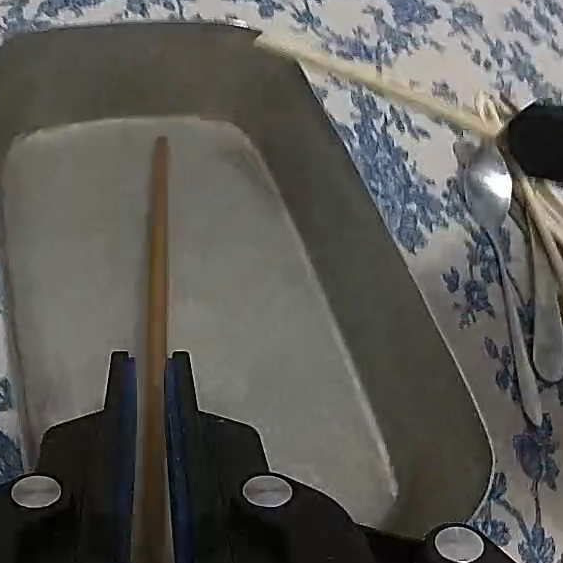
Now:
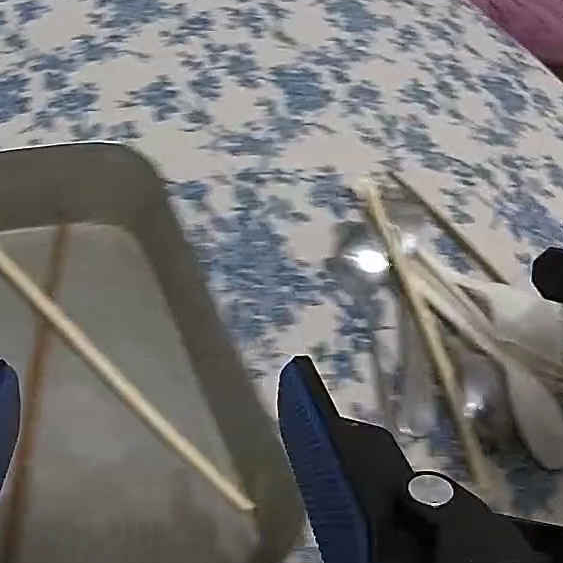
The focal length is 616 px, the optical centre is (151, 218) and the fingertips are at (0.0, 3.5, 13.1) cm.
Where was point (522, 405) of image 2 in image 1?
out of view
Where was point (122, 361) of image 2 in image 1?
[245, 279]
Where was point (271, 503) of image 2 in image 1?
[428, 447]
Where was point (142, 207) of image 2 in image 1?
[264, 101]
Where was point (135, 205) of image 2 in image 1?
[255, 98]
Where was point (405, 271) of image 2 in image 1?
[530, 200]
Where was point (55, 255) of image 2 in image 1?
[160, 152]
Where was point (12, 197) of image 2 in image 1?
[112, 79]
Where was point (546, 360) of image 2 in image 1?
out of view
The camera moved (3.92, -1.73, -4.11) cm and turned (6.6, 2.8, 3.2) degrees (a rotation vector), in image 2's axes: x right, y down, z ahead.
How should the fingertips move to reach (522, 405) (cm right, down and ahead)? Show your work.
Match in image 1: out of view, so can't triangulate
Depth by eye ≈ 26.3 cm
Right of the camera ≈ 19.0 cm
Down from the camera ≈ 9.5 cm
Offset = (right, down, depth) − fingertips = (19.0, 9.5, 26.3) − (0.0, 3.5, 13.1) = (19.0, 6.0, 13.2) cm
Between the fingers? no
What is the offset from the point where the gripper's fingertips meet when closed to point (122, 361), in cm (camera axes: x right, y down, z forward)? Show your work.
Match in image 1: (245, 279)
Lens distortion: small
Corrected for the turn = (245, 279) rotated by (-6.6, -2.8, -3.2) degrees = (221, 347)
Disparity in x = 221 − 122 = 99 px
Pixels from centre = 221 − 151 = 70 px
Depth = (focal length × move right − pixels from centre × move ahead) / disparity = (616 × 3.92 − 70 × (-4.11)) / 99 = (2414.72 − (-287.7)) / 99 = 2702.42 / 99 = 27.3 cm
Right of the camera = (x − centre x) × depth / focal length = (122 − 151) × 27.3 / 616 = -1.3 cm
Down from the camera = (y − centre y) × depth / focal length = (361 − 218) × 27.3 / 616 = 6.3 cm
Offset = (right, down, depth) − fingertips = (-1.3, 6.3, 27.3) − (0.0, 3.5, 13.1) = (-1.3, 2.8, 14.2) cm
Between the fingers? no
